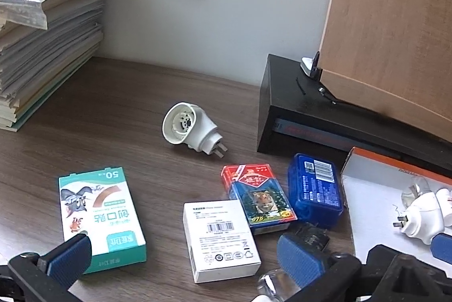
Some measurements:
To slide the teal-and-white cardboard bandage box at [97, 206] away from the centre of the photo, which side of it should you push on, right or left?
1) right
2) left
1) right
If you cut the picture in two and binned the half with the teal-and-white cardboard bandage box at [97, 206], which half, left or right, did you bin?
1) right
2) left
2) left
